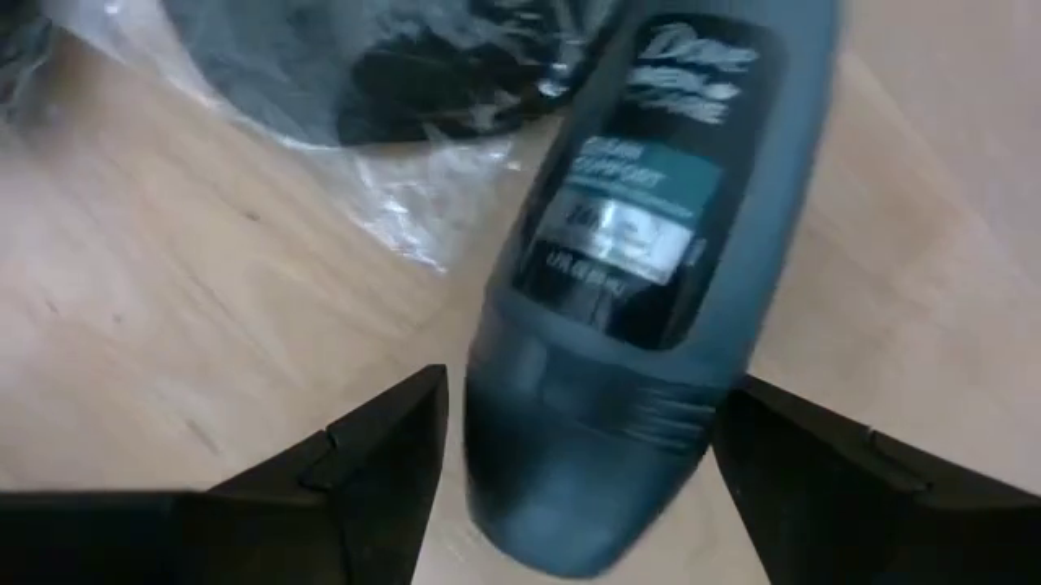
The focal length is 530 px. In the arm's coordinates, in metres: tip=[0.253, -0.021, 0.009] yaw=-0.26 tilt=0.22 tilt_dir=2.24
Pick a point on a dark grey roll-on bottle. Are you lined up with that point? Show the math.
Dark grey roll-on bottle: pixel (635, 293)
Where the gripper would land: (572, 385)
Error right in the picture ≈ 0.011 m
Error up in the picture ≈ 0.027 m
Picture right, in the arm's axes = (cos(yaw), sin(yaw)) = (cos(-0.26), sin(-0.26)) = (0.966, -0.257)
Picture up, in the arm's axes = (-sin(yaw), cos(yaw)) = (0.257, 0.966)
Move = error right × picture right + error up × picture up = 0.011 × (0.966, -0.257) + 0.027 × (0.257, 0.966) = (0.018, 0.023) m
Goal = tip + move = (0.253, -0.021) + (0.018, 0.023) = (0.271, 0.002) m
Length of the move = √(0.018² + 0.023²) = 0.029 m
Lined up (within 0.02 m)? 0.029 ≥ 0.02, so no
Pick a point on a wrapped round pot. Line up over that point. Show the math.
Wrapped round pot: pixel (409, 67)
Where the gripper would land: (572, 385)
Error right in the picture ≈ -0.036 m
Error up in the picture ≈ 0.064 m
Picture right, in the arm's axes = (cos(yaw), sin(yaw)) = (cos(-0.26), sin(-0.26)) = (0.966, -0.257)
Picture up, in the arm's axes = (-sin(yaw), cos(yaw)) = (0.257, 0.966)
Move = error right × picture right + error up × picture up = -0.036 × (0.966, -0.257) + 0.064 × (0.257, 0.966) = (-0.018, 0.071) m
Goal = tip + move = (0.253, -0.021) + (-0.018, 0.071) = (0.235, 0.050) m
Length of the move = √((-0.018)² + 0.071²) = 0.073 m
Lined up to begin with (within 0.02 m)? 0.073 ≥ 0.02, so no
